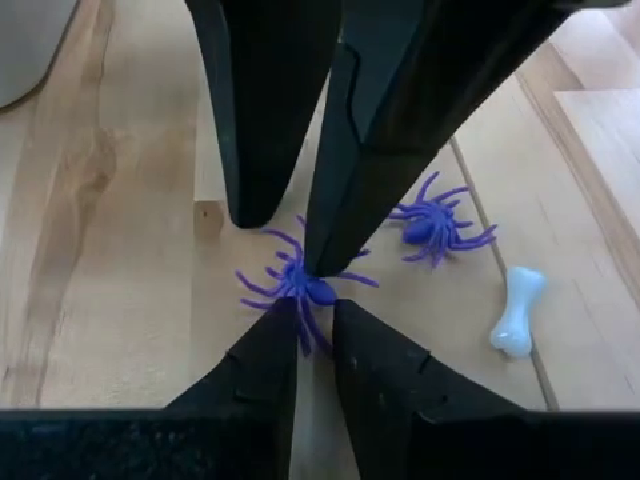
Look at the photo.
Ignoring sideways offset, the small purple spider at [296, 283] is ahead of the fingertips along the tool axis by 0.008 metres.
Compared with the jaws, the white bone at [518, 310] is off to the right.
